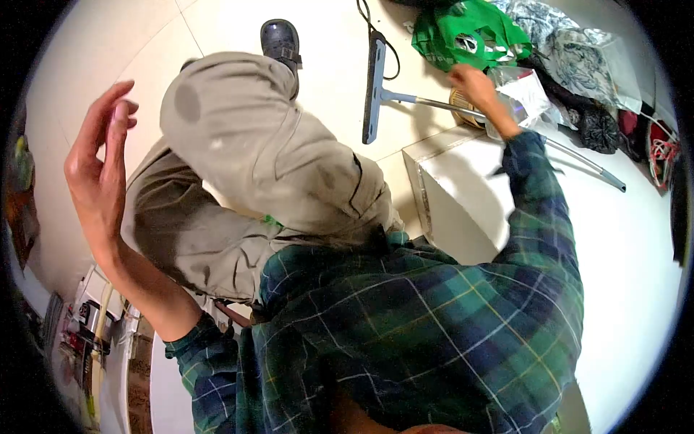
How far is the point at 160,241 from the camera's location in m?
0.21

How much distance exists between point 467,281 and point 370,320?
104 millimetres

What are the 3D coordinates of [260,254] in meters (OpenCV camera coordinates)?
(-0.152, 0.074, 0.357)

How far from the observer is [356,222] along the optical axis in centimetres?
31.9

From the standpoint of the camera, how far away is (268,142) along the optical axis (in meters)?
0.18

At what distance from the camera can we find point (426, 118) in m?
0.73

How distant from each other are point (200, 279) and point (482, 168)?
0.75m

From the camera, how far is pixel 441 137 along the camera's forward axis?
744 millimetres

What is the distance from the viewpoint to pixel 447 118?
0.74 metres

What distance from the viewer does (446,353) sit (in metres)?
0.15

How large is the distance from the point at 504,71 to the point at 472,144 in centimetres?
30.1

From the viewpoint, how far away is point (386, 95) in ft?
1.92

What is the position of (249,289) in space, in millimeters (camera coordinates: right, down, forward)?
(-180, 142, 358)

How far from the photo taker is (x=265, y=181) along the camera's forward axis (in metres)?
0.20

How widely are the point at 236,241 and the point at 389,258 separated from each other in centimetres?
23.9

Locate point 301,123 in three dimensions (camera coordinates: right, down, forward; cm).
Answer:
(-4.7, -8.8, 20.8)
